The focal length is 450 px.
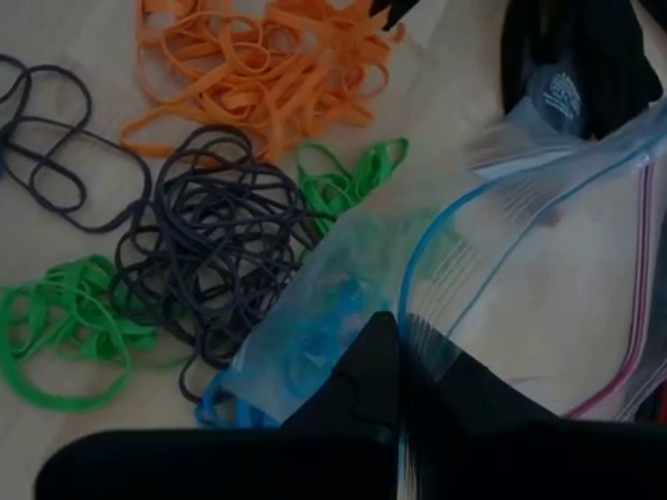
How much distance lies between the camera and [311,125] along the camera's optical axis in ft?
0.897

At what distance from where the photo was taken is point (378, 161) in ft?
0.937

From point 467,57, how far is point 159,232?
0.849ft

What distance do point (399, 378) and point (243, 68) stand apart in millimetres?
218

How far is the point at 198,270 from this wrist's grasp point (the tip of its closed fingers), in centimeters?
14.7

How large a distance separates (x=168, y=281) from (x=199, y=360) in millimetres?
44

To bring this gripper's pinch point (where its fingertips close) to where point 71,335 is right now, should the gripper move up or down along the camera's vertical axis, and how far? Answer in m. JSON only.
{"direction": "down", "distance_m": 0.020}

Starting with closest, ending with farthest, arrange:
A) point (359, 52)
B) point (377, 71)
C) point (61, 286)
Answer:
point (61, 286), point (359, 52), point (377, 71)

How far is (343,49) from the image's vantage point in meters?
0.271

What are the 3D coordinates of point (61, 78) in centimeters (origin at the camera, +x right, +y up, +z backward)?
(-13.2, 8.3, -22.3)

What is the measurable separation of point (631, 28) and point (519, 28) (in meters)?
0.107

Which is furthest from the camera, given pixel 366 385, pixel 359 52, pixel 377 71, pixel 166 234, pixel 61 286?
pixel 377 71

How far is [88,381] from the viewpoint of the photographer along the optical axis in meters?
0.213

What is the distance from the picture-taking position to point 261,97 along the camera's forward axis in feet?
0.838

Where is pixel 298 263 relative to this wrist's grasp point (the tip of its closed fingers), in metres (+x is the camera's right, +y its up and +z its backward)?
(-0.035, 0.011, -0.149)

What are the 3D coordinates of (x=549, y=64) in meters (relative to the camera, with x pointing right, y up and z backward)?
(0.177, 0.152, -0.359)

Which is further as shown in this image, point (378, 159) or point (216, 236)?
point (378, 159)

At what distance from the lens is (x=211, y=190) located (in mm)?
242

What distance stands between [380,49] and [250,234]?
0.479 ft

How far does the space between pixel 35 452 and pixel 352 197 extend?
0.201m

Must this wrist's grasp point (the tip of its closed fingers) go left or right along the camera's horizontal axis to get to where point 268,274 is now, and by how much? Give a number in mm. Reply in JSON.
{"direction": "left", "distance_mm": 50}

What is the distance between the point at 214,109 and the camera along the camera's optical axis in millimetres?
243

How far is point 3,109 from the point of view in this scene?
211mm

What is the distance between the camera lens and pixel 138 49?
0.236 metres

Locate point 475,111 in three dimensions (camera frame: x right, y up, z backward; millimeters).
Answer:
(108, 105, -336)

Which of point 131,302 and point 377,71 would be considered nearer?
point 131,302

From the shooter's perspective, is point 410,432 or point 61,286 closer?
point 410,432
